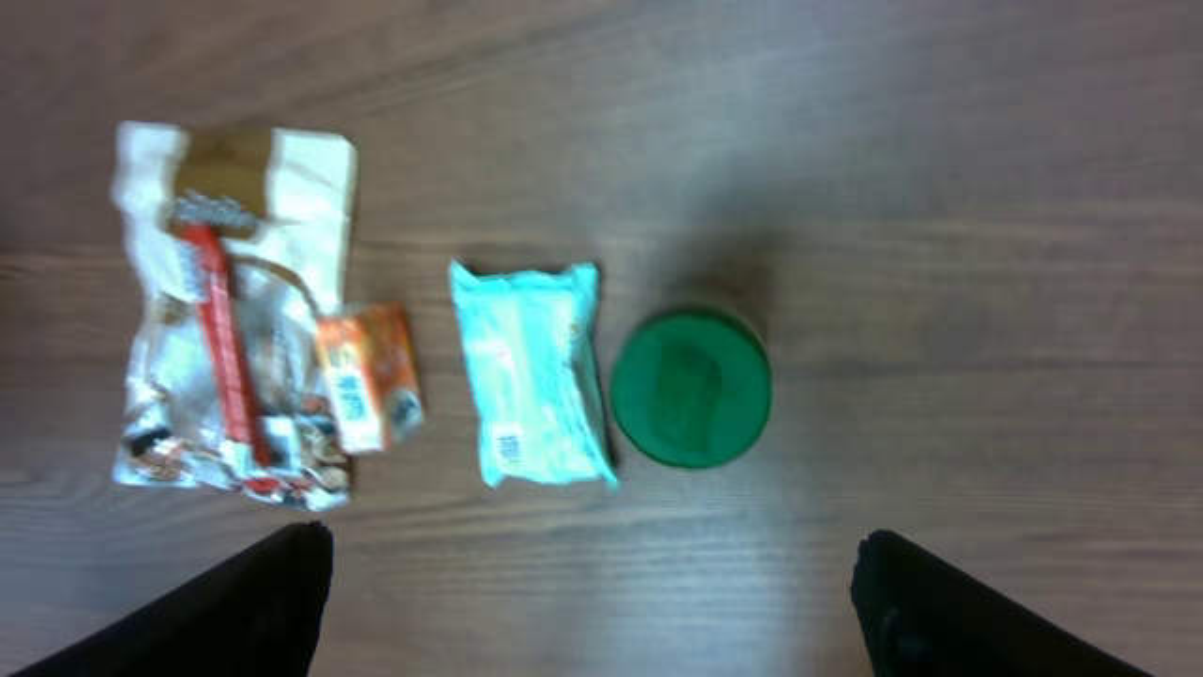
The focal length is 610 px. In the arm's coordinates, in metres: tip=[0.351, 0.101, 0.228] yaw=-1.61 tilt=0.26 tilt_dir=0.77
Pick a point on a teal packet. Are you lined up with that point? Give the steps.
Teal packet: pixel (523, 311)
Going straight down, the gripper lands at: (670, 331)
Gap right in the picture ≈ -0.079 m
Gap up in the picture ≈ -0.008 m (measured parallel to the ground, though from here the point appears above the landing spot)
Picture right, in the arm's axes = (cos(yaw), sin(yaw)) = (cos(-1.61), sin(-1.61)) = (-0.039, -0.999)
Picture up, in the arm's axes = (-sin(yaw), cos(yaw)) = (0.999, -0.039)
Move = gap right * picture right + gap up * picture up = -0.079 * (-0.039, -0.999) + (-0.008) * (0.999, -0.039) = (-0.005, 0.079) m
New position = tip + move = (0.351, 0.101) + (-0.005, 0.079) = (0.346, 0.180) m
Length of the move = sqrt((-0.005)^2 + 0.079^2) = 0.079 m
Lined up (within 0.02 m)? 0.079 >= 0.02, so no
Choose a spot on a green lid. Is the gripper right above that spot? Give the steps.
Green lid: pixel (690, 382)
Going straight down, the gripper lands at: (670, 331)
Gap right in the picture ≈ 0.009 m
Gap up in the picture ≈ -0.020 m
Picture right, in the arm's axes = (cos(yaw), sin(yaw)) = (cos(-1.61), sin(-1.61)) = (-0.039, -0.999)
Picture up, in the arm's axes = (-sin(yaw), cos(yaw)) = (0.999, -0.039)
Move = gap right * picture right + gap up * picture up = 0.009 * (-0.039, -0.999) + (-0.020) * (0.999, -0.039) = (-0.020, -0.008) m
New position = tip + move = (0.351, 0.101) + (-0.020, -0.008) = (0.331, 0.093) m
Length of the move = sqrt((-0.020)^2 + (-0.008)^2) = 0.022 m
Lined up (within 0.02 m)? 0.022 >= 0.02, so no
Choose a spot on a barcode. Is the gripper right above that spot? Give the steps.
Barcode: pixel (348, 388)
Going straight down, the gripper lands at: (670, 331)
Gap right in the picture ≈ -0.166 m
Gap up in the picture ≈ -0.048 m
Picture right, in the arm's axes = (cos(yaw), sin(yaw)) = (cos(-1.61), sin(-1.61)) = (-0.039, -0.999)
Picture up, in the arm's axes = (-sin(yaw), cos(yaw)) = (0.999, -0.039)
Move = gap right * picture right + gap up * picture up = -0.166 * (-0.039, -0.999) + (-0.048) * (0.999, -0.039) = (-0.041, 0.168) m
New position = tip + move = (0.351, 0.101) + (-0.041, 0.168) = (0.310, 0.269) m
Length of the move = sqrt((-0.041)^2 + 0.168^2) = 0.173 m
Lined up (within 0.02 m)? 0.173 >= 0.02, so no
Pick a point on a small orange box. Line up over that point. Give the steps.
Small orange box: pixel (365, 354)
Going straight down, the gripper lands at: (670, 331)
Gap right in the picture ≈ -0.159 m
Gap up in the picture ≈ -0.030 m
Picture right, in the arm's axes = (cos(yaw), sin(yaw)) = (cos(-1.61), sin(-1.61)) = (-0.039, -0.999)
Picture up, in the arm's axes = (-sin(yaw), cos(yaw)) = (0.999, -0.039)
Move = gap right * picture right + gap up * picture up = -0.159 * (-0.039, -0.999) + (-0.030) * (0.999, -0.039) = (-0.024, 0.160) m
New position = tip + move = (0.351, 0.101) + (-0.024, 0.160) = (0.327, 0.261) m
Length of the move = sqrt((-0.024)^2 + 0.160^2) = 0.162 m
Already lined up (within 0.02 m)? 0.162 >= 0.02, so no
